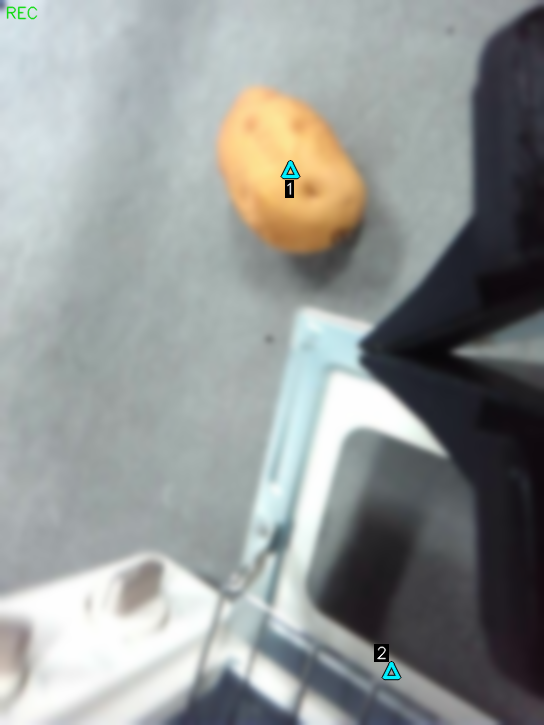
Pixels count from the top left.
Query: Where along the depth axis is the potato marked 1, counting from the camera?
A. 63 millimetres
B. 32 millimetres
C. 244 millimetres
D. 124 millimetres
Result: C
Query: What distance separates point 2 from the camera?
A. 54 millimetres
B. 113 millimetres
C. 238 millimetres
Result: C
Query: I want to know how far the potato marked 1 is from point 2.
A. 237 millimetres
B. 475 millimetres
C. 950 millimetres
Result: A
